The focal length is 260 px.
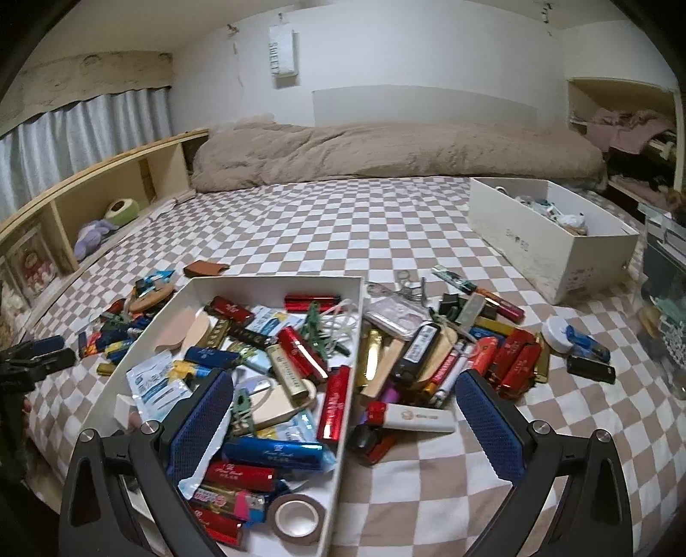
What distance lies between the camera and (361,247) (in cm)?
49.5

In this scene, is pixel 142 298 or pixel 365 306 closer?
pixel 365 306

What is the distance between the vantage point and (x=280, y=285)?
1.147 feet

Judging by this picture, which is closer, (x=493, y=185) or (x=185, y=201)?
(x=493, y=185)

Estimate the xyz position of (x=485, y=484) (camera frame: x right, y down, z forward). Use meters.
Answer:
(0.110, 0.150, 0.148)

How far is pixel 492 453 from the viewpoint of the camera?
0.070 metres

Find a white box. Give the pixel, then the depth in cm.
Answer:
[553, 240], 28.6 cm

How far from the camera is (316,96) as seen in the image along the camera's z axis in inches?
39.82

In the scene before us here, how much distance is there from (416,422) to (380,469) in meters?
0.050

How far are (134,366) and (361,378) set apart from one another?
0.884ft

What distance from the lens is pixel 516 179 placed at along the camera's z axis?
0.491 meters

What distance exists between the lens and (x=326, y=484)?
17.1 cm

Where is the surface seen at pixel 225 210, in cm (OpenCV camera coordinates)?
(-40.0, -28.3, 78.5)

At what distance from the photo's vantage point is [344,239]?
531 mm

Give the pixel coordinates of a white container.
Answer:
(275,280)

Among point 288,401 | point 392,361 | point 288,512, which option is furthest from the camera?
point 392,361

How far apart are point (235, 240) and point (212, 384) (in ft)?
1.892

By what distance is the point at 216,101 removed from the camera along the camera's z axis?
102.2 cm

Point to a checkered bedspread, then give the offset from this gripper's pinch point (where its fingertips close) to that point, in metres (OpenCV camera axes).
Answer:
(343, 223), offset (-0.007, -0.202, 0.467)

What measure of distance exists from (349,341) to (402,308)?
0.260 ft
